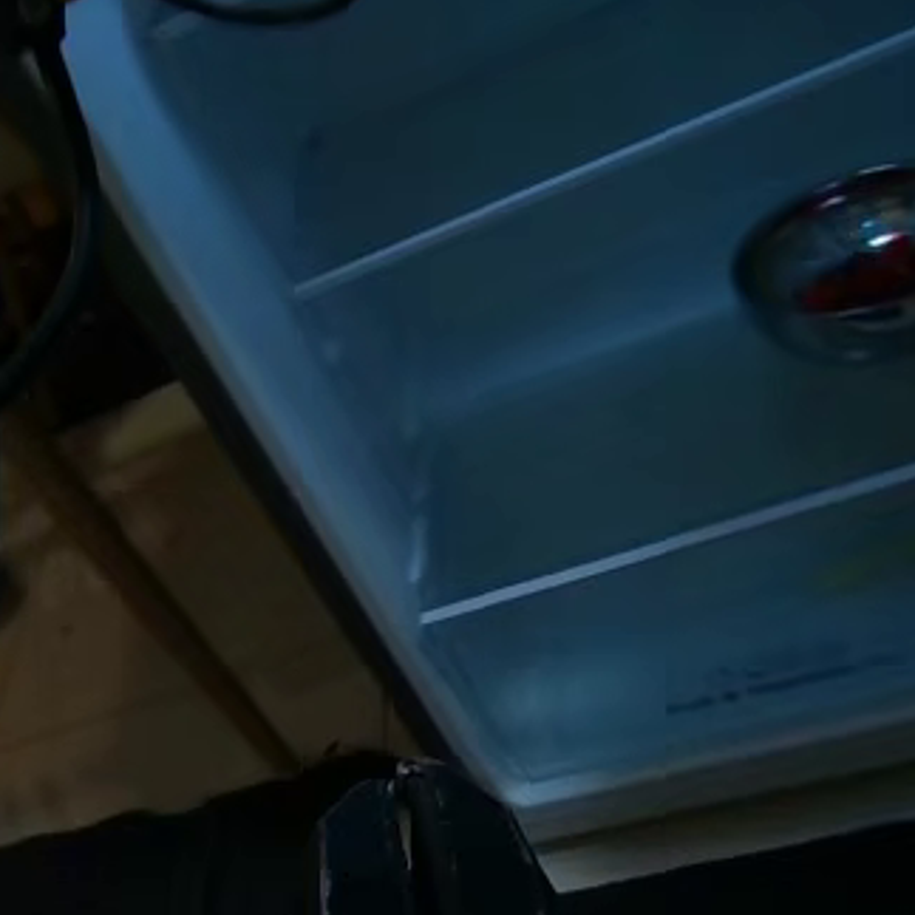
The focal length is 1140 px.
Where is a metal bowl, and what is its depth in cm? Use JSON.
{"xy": [865, 267], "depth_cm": 72.1}
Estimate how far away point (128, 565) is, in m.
1.005
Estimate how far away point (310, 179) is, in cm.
72.2
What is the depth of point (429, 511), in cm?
83.5
